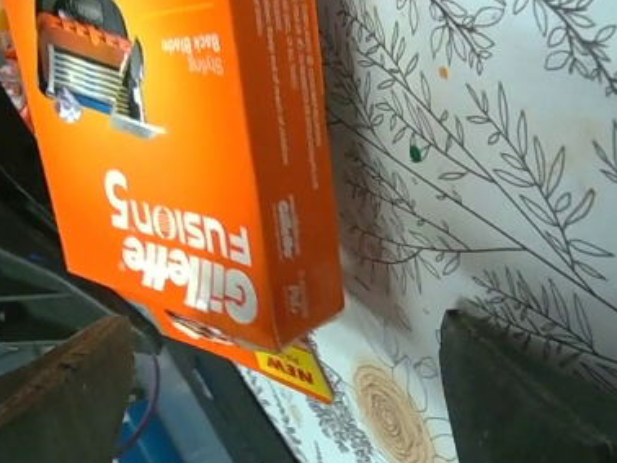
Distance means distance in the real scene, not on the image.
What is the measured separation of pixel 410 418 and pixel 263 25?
119 millimetres

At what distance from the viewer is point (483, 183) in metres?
0.126

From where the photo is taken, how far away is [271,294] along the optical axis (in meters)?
0.143

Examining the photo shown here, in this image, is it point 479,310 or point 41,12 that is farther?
point 41,12

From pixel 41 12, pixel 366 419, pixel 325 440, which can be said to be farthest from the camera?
pixel 325 440

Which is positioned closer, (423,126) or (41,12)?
(423,126)

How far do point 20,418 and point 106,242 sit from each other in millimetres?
105

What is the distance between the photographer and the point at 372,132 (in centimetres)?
15.3

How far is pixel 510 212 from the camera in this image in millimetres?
122

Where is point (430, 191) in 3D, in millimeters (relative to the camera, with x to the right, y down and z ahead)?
(27, -9, 142)

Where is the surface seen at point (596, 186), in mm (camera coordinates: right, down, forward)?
(46, -7, 103)

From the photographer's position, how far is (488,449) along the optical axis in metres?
0.112

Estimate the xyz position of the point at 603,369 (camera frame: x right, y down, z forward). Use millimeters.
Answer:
(53, 25, 115)

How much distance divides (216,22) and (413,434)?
0.425 feet

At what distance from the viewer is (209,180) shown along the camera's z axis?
145 mm

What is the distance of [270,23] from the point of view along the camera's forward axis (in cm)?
13.2

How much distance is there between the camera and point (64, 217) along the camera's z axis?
0.656 ft

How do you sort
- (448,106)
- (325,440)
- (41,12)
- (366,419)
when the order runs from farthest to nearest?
(325,440) > (366,419) > (41,12) > (448,106)

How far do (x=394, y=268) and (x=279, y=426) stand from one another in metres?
0.177

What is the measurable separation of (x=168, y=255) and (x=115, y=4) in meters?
0.062

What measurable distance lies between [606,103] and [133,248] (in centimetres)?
12.6

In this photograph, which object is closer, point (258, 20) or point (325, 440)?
point (258, 20)

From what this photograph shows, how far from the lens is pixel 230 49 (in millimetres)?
128
